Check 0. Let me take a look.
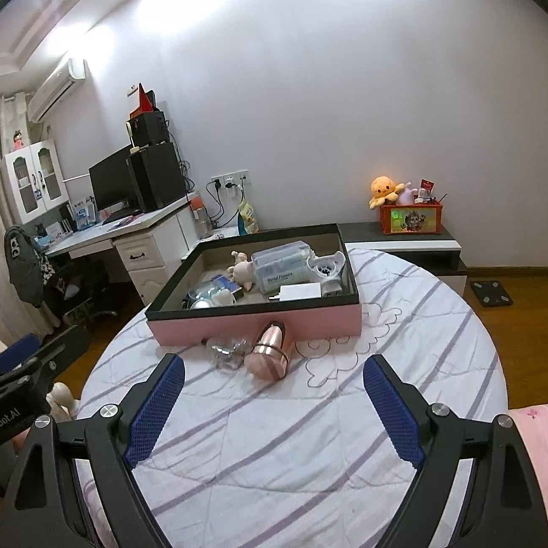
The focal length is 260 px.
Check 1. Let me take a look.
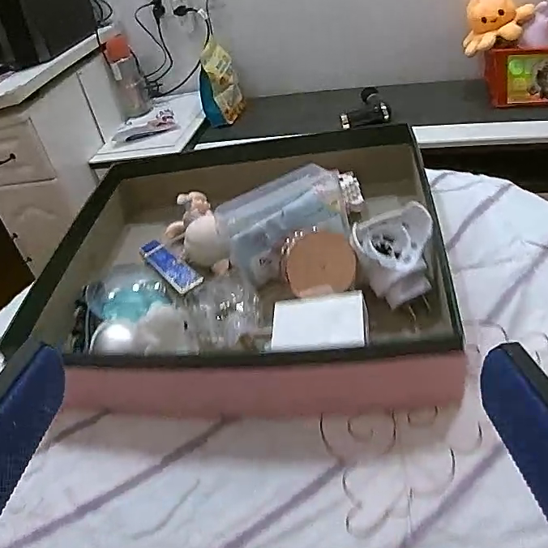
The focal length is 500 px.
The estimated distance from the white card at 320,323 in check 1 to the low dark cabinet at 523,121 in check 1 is 1054mm.
